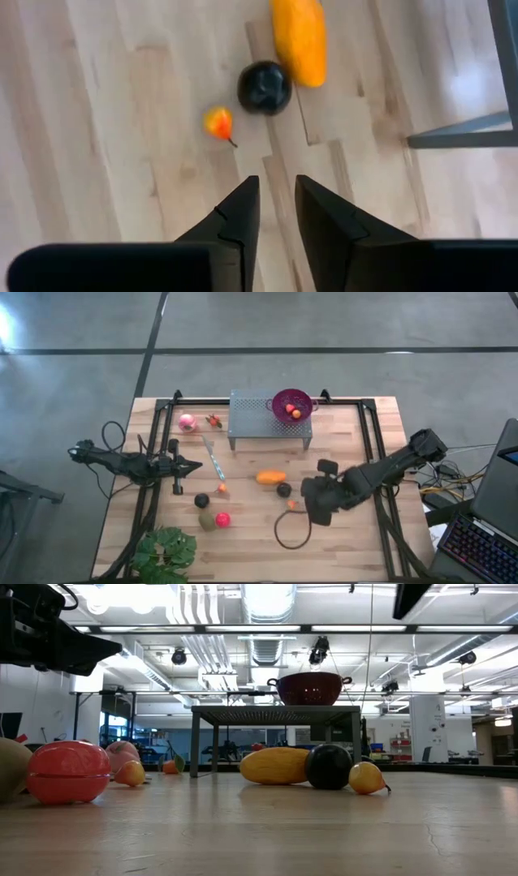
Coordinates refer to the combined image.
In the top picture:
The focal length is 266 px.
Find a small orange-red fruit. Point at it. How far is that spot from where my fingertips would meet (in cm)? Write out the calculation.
Where the fingertips would meet: pixel (283, 190), depth ≈ 10.9 cm
Small orange-red fruit: pixel (217, 122), depth ≈ 26.9 cm
Ahead = object depth - fingertip depth = 26.9 - 10.9 = 16.0 cm
Right of the fingertips ≈ -5.1 cm
Down from the fingertips ≈ -4.1 cm
Distance = √(ahead² + right² + down²) = √(16.0² + (-5.1)² + (-4.1)²) = 17.3 cm
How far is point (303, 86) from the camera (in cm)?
31.3
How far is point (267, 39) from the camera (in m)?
0.306
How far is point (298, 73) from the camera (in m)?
0.280
